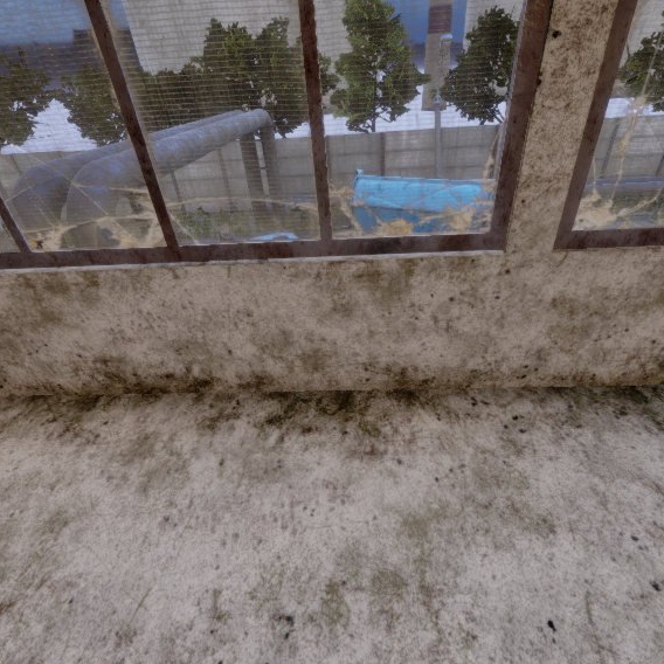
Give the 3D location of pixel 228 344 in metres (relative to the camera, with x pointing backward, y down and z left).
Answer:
(-2.02, 0.06, 0.55)

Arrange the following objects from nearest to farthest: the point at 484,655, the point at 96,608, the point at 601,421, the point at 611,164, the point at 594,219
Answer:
the point at 484,655
the point at 96,608
the point at 601,421
the point at 594,219
the point at 611,164

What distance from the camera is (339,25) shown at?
71.2m

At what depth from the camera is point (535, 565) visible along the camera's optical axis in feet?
4.35

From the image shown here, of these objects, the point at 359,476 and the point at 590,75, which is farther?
the point at 359,476

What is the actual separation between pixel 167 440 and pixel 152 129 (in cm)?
2700

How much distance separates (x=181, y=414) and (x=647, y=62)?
27.7m

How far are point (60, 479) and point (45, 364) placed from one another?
723 mm

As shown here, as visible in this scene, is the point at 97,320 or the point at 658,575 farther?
the point at 97,320

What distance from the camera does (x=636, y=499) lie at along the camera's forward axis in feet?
4.87

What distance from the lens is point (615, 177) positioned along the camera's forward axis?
63.6ft

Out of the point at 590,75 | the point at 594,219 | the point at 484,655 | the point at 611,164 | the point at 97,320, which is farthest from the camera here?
the point at 611,164

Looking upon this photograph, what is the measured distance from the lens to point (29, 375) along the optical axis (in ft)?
7.36

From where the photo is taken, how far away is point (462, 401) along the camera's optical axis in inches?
78.9

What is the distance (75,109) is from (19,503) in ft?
94.6

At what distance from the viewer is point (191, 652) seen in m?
1.22

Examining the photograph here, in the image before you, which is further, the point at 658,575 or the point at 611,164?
the point at 611,164

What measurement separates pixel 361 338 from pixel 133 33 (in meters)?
105

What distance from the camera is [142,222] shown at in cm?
644

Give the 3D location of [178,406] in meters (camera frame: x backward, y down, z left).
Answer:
(-2.16, 0.42, 0.87)

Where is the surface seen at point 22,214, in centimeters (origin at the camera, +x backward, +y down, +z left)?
(-524, -161, 421)

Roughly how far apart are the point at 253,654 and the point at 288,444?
81 cm

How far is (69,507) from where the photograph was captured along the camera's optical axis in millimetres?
1687
